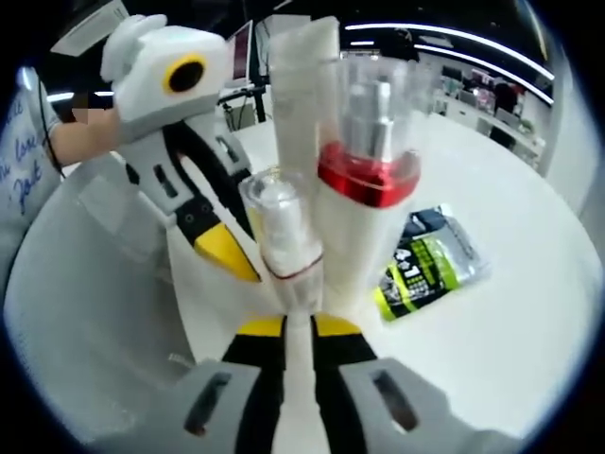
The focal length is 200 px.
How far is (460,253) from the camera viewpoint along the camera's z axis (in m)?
0.168

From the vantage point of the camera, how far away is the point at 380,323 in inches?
5.47

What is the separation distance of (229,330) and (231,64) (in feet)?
2.751

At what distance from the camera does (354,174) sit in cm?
6.4

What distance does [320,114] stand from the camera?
0.076 m

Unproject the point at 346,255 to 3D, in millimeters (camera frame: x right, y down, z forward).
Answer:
(21, 14, 89)

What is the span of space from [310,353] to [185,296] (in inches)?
5.23

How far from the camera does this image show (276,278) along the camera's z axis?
95mm

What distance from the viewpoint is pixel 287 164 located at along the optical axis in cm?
11.1

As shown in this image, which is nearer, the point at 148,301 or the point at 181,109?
the point at 181,109

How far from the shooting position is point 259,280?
0.400 ft

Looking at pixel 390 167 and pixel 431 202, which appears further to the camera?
pixel 431 202

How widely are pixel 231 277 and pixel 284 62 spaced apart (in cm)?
18.3

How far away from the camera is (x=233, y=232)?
22.9cm

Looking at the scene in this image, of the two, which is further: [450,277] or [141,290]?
[141,290]

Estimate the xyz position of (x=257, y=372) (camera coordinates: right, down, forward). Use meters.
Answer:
(-0.014, 0.048, 0.051)

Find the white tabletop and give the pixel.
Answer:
(501, 322)

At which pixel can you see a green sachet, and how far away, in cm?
(425, 260), 17.1 cm

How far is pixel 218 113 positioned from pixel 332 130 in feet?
0.350
